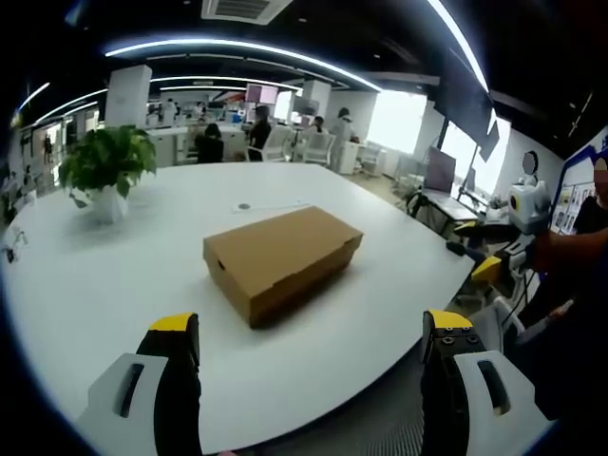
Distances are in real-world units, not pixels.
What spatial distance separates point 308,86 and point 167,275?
276.49 inches

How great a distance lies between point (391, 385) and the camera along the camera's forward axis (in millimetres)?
227

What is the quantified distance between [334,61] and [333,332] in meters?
5.52

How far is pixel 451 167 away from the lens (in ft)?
3.09

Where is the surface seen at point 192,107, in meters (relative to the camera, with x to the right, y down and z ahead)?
(-3.755, -3.747, 4.679)

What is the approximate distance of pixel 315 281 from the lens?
0.38m

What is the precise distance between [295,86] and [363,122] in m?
2.69

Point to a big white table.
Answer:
(114, 275)

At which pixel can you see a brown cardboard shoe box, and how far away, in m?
(281, 258), 0.320 m

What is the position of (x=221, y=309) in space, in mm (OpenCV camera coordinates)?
(-157, 145, 305)

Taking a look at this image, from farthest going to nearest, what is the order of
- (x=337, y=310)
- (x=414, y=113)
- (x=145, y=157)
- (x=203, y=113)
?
(x=203, y=113)
(x=414, y=113)
(x=145, y=157)
(x=337, y=310)

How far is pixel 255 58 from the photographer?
369.3 cm

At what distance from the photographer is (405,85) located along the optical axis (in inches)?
153.94

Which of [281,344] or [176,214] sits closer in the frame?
[281,344]

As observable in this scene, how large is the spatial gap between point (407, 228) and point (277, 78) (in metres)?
7.29

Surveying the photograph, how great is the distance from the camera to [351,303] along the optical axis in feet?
1.24

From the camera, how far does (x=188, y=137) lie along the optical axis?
2303 millimetres

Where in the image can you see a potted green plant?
[105, 171]

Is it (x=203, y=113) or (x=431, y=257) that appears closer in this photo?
(x=431, y=257)

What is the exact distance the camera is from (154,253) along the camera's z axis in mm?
364
